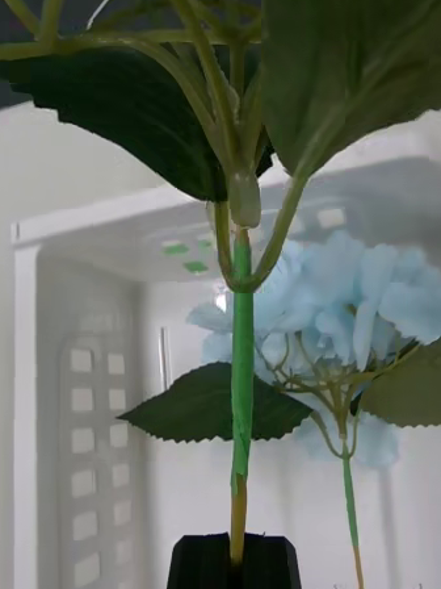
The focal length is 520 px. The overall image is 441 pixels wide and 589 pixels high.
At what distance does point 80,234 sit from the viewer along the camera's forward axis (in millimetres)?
313

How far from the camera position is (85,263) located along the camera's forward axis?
0.350 metres

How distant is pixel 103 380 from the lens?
356 millimetres

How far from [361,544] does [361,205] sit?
0.214 metres

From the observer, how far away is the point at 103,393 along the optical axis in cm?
35.4

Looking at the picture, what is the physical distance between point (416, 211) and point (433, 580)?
0.227 metres

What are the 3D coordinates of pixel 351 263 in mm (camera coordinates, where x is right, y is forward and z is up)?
(64, 251, 15)

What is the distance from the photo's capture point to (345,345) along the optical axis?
0.821 ft

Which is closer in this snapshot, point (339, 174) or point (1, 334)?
point (339, 174)

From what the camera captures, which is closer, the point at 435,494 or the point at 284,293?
the point at 284,293

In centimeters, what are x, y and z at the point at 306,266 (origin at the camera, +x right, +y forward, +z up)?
(4.3, 25.9, 1.4)

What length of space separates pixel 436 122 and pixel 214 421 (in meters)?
0.268

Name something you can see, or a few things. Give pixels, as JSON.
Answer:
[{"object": "blue flower", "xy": [240, 399]}]

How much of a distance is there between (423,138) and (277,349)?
0.132 m

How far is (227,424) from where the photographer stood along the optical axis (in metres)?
0.274

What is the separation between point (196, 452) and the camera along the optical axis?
1.220 ft

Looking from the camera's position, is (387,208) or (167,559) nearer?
(387,208)

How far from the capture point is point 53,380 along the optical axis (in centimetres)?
31.3
